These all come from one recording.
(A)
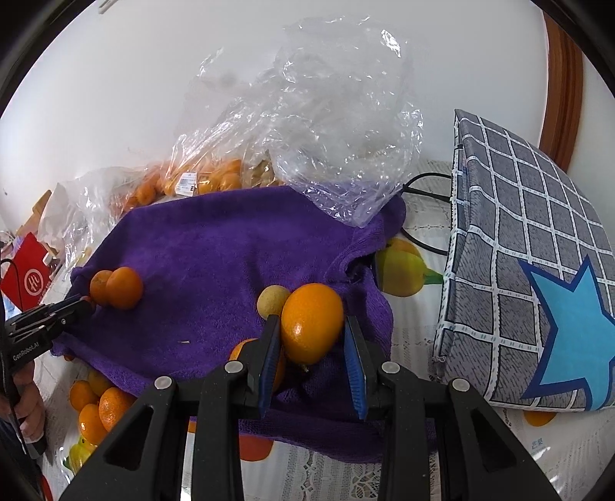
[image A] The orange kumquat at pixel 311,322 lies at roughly 108 mm from the camera.
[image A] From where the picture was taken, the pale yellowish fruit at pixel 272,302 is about 148 mm away.
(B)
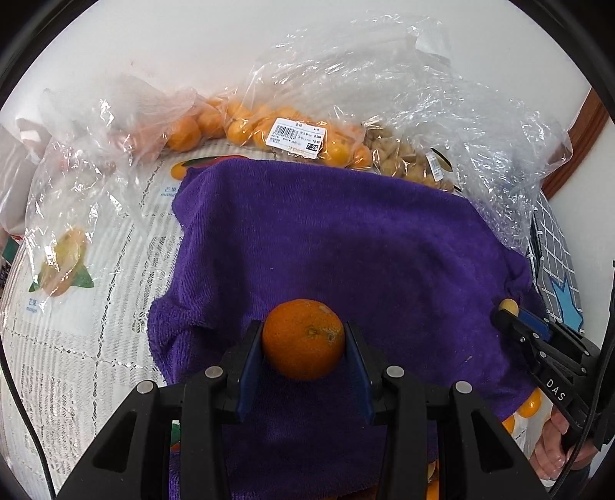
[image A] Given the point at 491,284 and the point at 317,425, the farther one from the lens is the point at 491,284.
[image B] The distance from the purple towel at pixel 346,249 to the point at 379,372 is 112 mm.
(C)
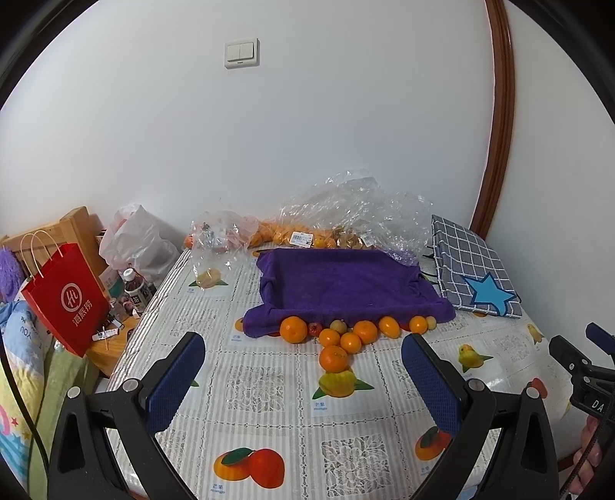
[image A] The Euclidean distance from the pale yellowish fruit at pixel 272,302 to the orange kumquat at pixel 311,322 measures 47 mm.
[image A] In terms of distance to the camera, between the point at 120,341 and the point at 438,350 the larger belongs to the point at 120,341.
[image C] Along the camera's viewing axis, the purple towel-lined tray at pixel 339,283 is 493 mm out.
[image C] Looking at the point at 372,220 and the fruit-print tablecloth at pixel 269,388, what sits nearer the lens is the fruit-print tablecloth at pixel 269,388.
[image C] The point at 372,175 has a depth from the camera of 628 mm.
